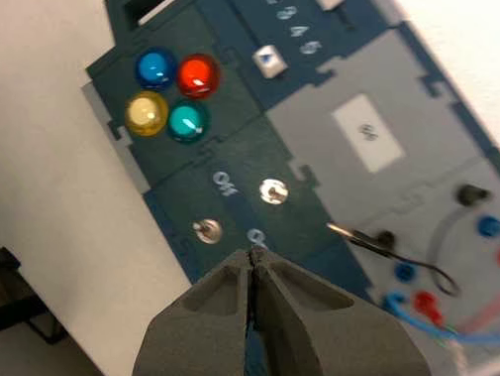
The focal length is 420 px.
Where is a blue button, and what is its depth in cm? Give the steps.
Pixel: (155, 66)
Endpoints: (136, 68), (176, 68)
Size in the image = 176 - 136 = 40 px
Real size ≈ 3.0 cm
Depth = focal length · real size / size in the image = 420 · 3.0 / 40 = 31.5 cm
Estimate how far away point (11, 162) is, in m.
0.448
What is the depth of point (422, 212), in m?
0.267
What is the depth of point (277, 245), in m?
0.289
